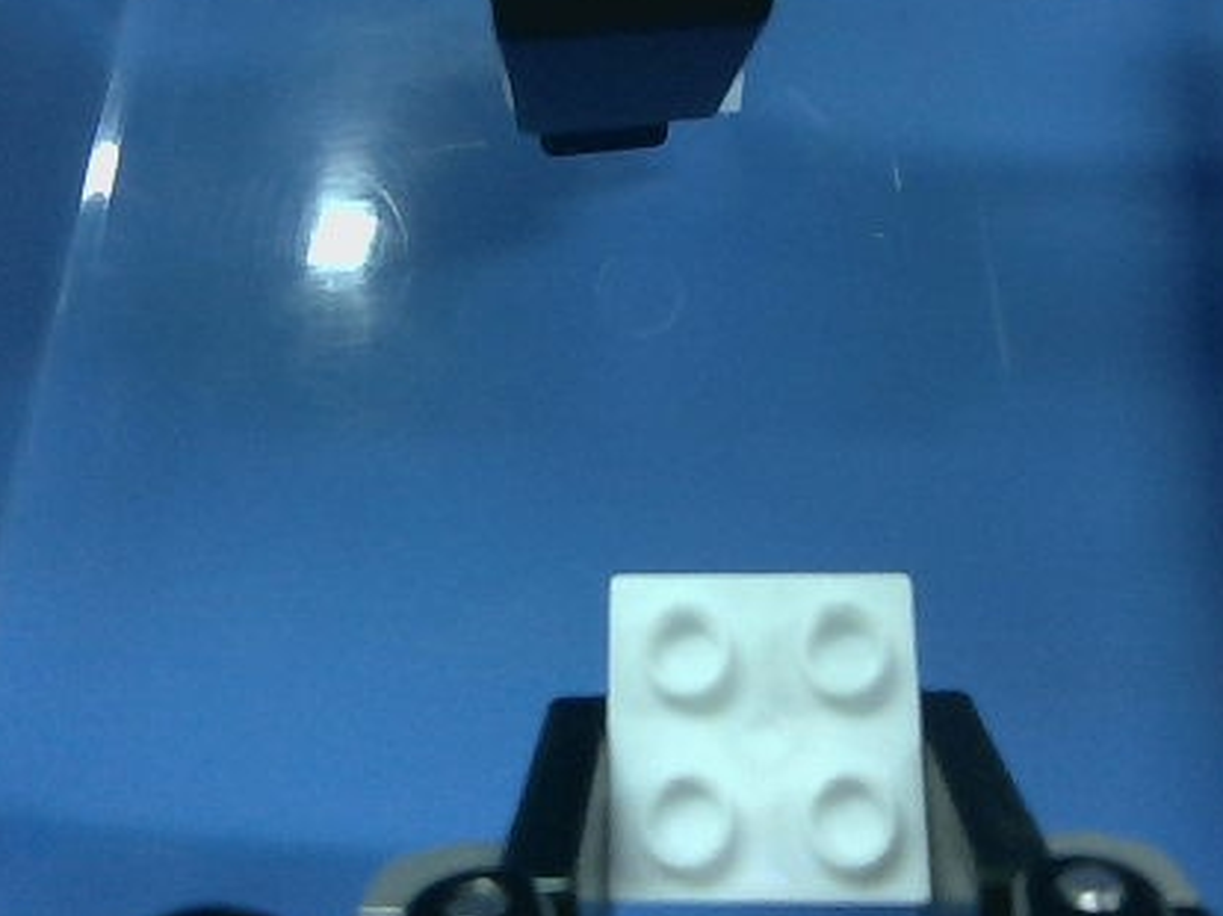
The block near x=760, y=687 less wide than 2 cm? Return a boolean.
false
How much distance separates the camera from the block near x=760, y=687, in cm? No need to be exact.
~14 cm
